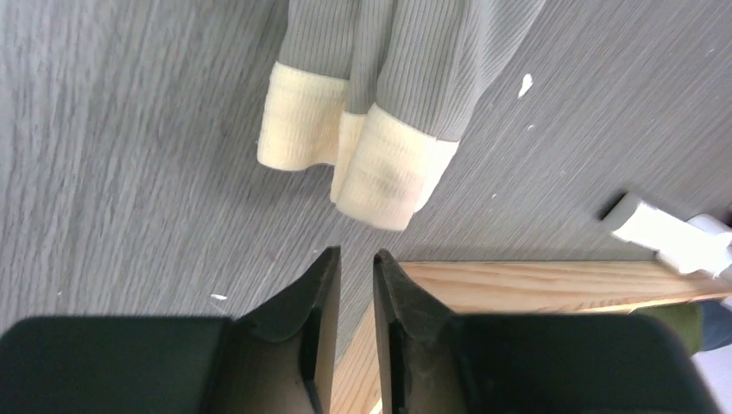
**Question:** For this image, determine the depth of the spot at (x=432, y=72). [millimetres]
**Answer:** 108 millimetres

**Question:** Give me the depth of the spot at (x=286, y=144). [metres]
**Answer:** 0.130 metres

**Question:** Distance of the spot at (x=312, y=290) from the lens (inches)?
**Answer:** 3.9 inches

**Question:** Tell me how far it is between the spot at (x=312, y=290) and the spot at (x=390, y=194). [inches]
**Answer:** 1.6 inches

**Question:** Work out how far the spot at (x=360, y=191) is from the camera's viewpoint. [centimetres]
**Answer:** 12.3 centimetres

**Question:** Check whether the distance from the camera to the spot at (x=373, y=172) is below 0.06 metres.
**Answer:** no

